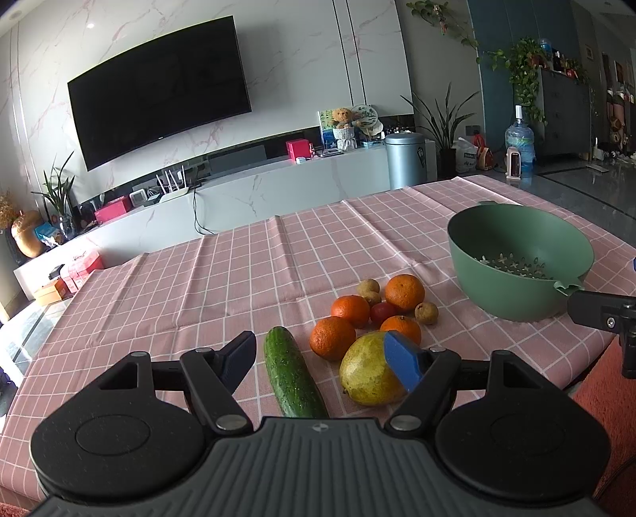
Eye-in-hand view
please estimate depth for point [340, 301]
About 32.2 centimeters from the camera.
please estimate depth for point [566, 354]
About 22.5 centimeters from the camera.
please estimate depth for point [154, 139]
About 157.2 centimeters from the camera.
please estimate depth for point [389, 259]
About 45.3 centimeters from the camera.
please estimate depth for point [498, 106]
About 208.9 centimeters from the camera.
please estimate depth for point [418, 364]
About 10.4 centimeters from the camera.
